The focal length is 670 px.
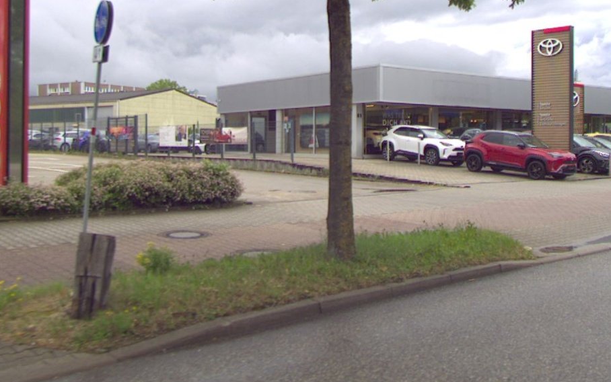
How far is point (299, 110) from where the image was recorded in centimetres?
3447

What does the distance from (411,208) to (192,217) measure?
4794mm

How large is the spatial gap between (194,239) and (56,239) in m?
1.87

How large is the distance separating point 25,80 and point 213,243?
15.7ft

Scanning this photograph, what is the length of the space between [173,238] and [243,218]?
7.75ft

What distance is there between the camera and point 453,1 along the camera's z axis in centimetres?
1022

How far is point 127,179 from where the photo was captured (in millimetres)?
12008

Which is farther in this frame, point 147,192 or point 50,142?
point 50,142

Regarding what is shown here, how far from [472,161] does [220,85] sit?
18.4 m

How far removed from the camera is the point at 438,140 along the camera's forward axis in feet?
89.7

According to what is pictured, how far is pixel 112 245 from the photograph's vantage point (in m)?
8.72

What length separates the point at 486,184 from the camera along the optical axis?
19544mm

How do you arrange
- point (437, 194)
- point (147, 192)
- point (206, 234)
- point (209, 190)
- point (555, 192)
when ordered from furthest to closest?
1. point (555, 192)
2. point (437, 194)
3. point (209, 190)
4. point (147, 192)
5. point (206, 234)

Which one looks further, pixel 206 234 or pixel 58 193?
pixel 58 193

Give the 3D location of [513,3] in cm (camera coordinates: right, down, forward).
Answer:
(283, -247, 907)

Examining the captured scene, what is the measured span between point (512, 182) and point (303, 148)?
1515 cm

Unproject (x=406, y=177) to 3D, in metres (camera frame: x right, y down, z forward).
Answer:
(3.12, -0.42, 21.00)

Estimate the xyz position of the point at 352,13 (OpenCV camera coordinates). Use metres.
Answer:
(0.52, -1.88, 7.28)

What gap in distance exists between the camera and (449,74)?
30796mm

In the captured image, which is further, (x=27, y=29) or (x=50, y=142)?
(x=50, y=142)

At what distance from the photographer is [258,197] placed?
49.5 feet

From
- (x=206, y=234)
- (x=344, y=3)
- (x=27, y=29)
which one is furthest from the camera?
(x=27, y=29)

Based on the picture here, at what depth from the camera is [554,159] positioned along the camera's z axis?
2304cm
